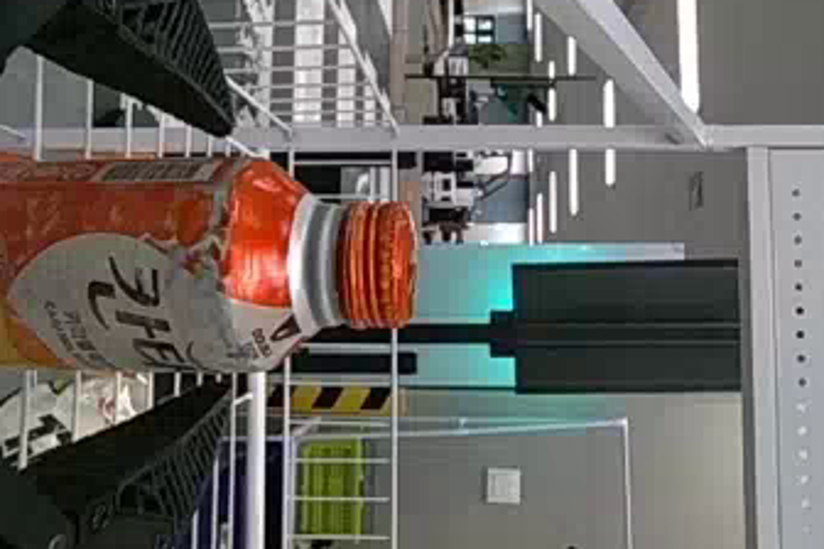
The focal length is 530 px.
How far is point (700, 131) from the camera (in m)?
0.35
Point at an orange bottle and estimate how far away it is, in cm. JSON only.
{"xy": [180, 265], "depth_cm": 13.1}
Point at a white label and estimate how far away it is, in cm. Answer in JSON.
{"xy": [123, 314], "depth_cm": 13.6}
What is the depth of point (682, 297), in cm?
129.0
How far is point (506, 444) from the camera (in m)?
1.98
